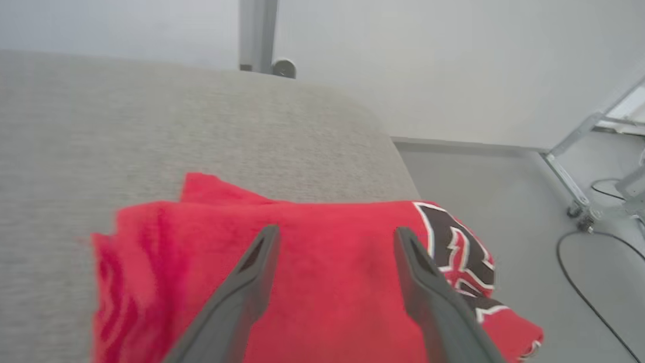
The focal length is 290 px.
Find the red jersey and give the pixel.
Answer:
(151, 249)

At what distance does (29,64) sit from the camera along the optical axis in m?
0.25

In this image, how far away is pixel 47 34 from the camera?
0.36 meters

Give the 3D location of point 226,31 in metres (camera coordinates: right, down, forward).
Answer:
(-0.137, -0.213, 0.414)

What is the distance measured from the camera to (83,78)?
25.2cm

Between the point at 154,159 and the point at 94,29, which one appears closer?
the point at 154,159

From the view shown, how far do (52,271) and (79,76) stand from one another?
18.8 cm

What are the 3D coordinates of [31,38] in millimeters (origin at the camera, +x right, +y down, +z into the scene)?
(-370, -181, 358)

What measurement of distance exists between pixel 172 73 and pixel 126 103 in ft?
0.20

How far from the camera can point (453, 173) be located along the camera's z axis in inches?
31.93

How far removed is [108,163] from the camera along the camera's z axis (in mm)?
198

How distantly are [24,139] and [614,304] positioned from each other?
1.07 m

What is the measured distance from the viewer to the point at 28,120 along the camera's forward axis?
20.6 cm

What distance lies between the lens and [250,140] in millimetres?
246

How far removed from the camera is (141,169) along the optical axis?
201 millimetres

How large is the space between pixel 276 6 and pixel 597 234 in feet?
3.35

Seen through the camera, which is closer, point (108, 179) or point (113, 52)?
point (108, 179)

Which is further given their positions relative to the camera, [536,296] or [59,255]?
[536,296]
